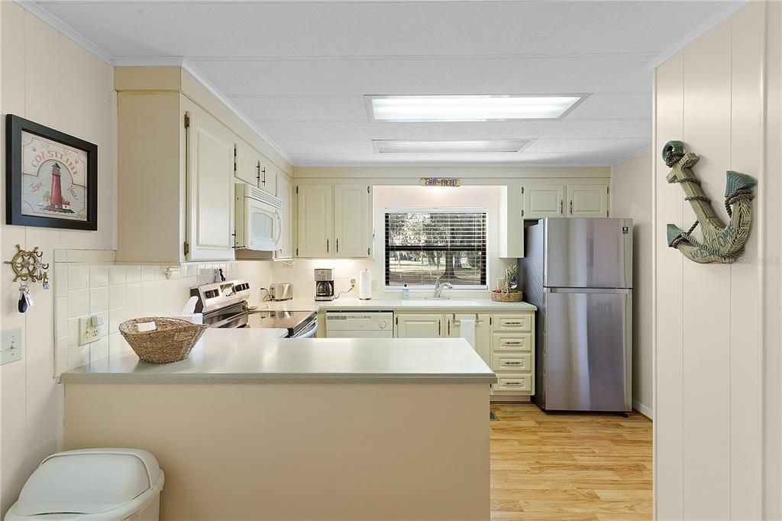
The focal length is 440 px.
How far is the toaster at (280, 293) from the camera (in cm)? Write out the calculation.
Edge pixels: (269, 292), (292, 292)
Real size ~ 24.3 cm
Size in the image = 292 - 269 = 23 px
Depth = focal length * real size / size in the image = 440 * 24.3 / 23 = 464.9 cm
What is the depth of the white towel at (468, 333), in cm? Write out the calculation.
Edge pixels: (472, 319), (472, 347)
Real size ~ 26.6 cm
Size in the image = 347 - 319 = 28 px
Depth = focal length * real size / size in the image = 440 * 26.6 / 28 = 418.0 cm
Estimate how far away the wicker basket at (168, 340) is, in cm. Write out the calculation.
Edge pixels: (118, 328), (206, 328)
Real size ~ 38.9 cm
Size in the image = 206 - 118 = 88 px
Depth = focal length * real size / size in the image = 440 * 38.9 / 88 = 194.5 cm
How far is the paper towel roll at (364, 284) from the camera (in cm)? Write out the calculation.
Edge pixels: (364, 268), (365, 300)
Real size ~ 32.3 cm
Size in the image = sqrt((365 - 364)**2 + (300 - 268)**2) = 32 px
Depth = focal length * real size / size in the image = 440 * 32.3 / 32 = 444.1 cm
